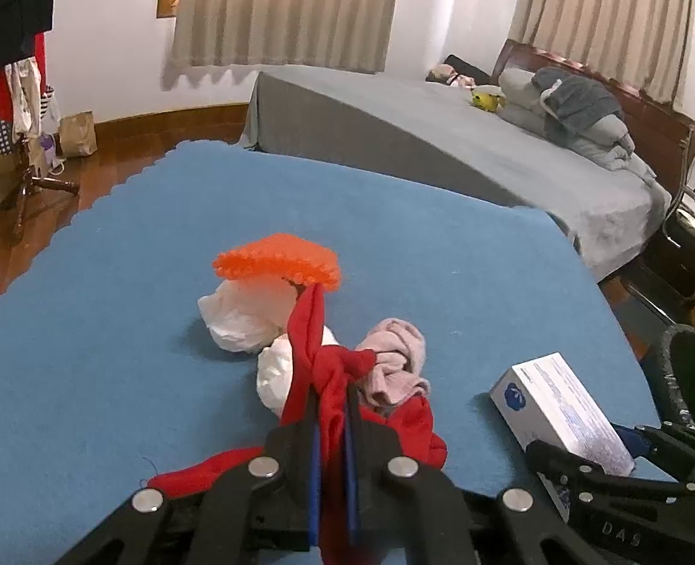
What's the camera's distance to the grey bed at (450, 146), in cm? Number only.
97.7

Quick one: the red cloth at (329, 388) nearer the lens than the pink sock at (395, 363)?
Yes.

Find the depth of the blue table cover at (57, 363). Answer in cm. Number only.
18.4

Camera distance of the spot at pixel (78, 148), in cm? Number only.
164.8

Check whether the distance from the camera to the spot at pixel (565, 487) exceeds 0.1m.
Yes.

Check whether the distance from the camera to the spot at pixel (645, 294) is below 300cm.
Yes.

